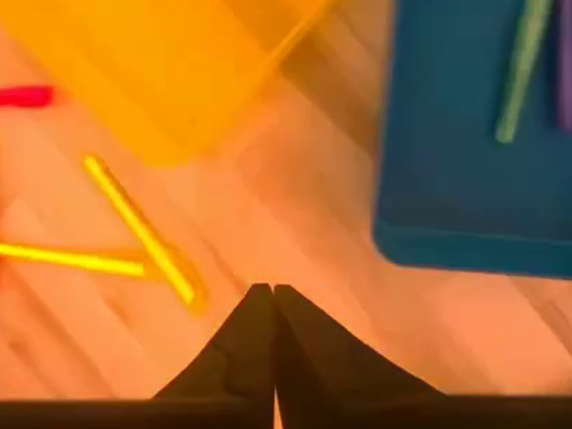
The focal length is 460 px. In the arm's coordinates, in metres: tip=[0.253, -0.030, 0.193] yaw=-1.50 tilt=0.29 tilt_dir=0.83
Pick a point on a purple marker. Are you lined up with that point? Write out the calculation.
Purple marker: pixel (562, 51)
Where the gripper would land: (307, 209)
Offset right in the image ≈ 0.143 m
Offset up in the image ≈ 0.096 m
Image right, in the arm's axes = (cos(yaw), sin(yaw)) = (cos(-1.50), sin(-1.50)) = (0.071, -0.997)
Image up, in the arm's axes = (-sin(yaw), cos(yaw)) = (0.997, 0.071)
Move = offset right · image right + offset up · image up = 0.143 · (0.071, -0.997) + 0.096 · (0.997, 0.071) = (0.106, -0.136) m
New position = tip + move = (0.253, -0.030) + (0.106, -0.136) = (0.359, -0.166) m
Distance to move = √(0.106² + (-0.136)²) = 0.172 m
Lined up (within 0.02 m)? 0.172 ≥ 0.02, so no
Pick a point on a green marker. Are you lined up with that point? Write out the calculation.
Green marker: pixel (524, 60)
Where the gripper would land: (307, 209)
Offset right in the image ≈ 0.123 m
Offset up in the image ≈ 0.092 m
Image right, in the arm's axes = (cos(yaw), sin(yaw)) = (cos(-1.50), sin(-1.50)) = (0.071, -0.997)
Image up, in the arm's axes = (-sin(yaw), cos(yaw)) = (0.997, 0.071)
Move = offset right · image right + offset up · image up = 0.123 · (0.071, -0.997) + 0.092 · (0.997, 0.071) = (0.100, -0.116) m
New position = tip + move = (0.253, -0.030) + (0.100, -0.116) = (0.353, -0.146) m
Distance to move = √(0.100² + (-0.116)²) = 0.153 m
Lined up (within 0.02 m)? 0.153 ≥ 0.02, so no
